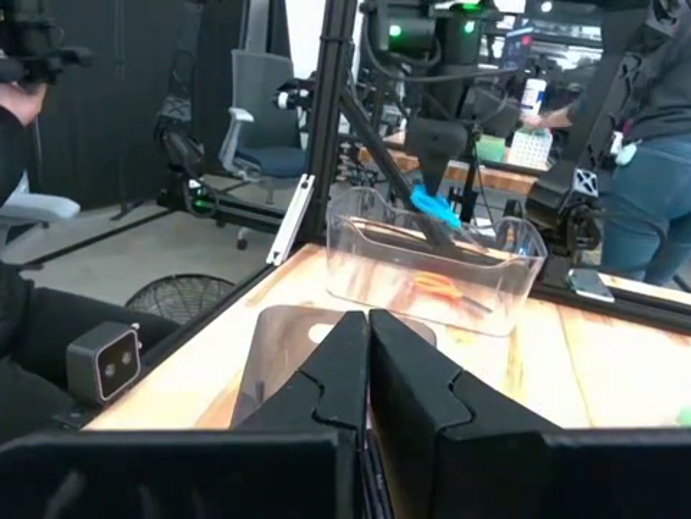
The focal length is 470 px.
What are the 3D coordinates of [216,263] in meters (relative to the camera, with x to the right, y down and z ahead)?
(-0.716, 0.020, 2.583)

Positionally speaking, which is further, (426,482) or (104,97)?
(104,97)

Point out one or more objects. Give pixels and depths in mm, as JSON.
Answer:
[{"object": "office chair", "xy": [258, 100], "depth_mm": 2844}]

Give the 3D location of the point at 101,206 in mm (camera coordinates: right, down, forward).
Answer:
(-1574, -338, 2965)

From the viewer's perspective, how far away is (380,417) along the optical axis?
9.3cm

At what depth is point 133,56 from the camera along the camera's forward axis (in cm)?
282.7

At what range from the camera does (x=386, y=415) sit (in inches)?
3.43

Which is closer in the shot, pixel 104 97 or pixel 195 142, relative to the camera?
pixel 195 142

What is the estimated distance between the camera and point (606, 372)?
0.512 meters

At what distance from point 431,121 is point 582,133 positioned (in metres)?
0.236

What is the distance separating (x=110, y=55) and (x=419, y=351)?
3205 mm

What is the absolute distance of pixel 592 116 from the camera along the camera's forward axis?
0.601 metres

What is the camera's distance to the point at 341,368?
75mm

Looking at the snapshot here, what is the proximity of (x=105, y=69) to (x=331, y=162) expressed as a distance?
2636 millimetres

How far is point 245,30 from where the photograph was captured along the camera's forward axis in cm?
353.1

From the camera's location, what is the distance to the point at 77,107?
2.622m

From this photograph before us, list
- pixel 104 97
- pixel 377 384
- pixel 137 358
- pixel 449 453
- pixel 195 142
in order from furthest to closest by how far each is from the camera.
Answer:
pixel 104 97
pixel 195 142
pixel 137 358
pixel 377 384
pixel 449 453

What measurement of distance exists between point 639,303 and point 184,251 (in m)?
2.409
